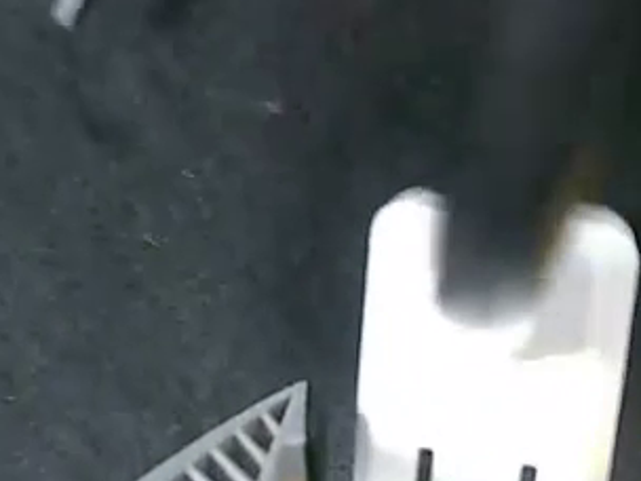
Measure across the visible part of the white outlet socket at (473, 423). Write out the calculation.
Physical span ~ 2.9 cm
Opposite edges: (359, 413), (611, 437)
Span in pixels = sqrt((611 - 359)**2 + (437 - 413)**2) = 253 px
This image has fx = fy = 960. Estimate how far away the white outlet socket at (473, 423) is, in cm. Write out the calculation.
Distance from the camera = focal length * physical span / span in pixels = 960 * 2.9 / 253 = 11.0 cm
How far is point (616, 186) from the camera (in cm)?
12.4
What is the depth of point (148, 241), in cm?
13.8
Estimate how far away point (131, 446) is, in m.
0.145
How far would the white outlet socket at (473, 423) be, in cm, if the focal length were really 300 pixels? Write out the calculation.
Distance from the camera = focal length * physical span / span in pixels = 300 * 2.9 / 253 = 3.4 cm
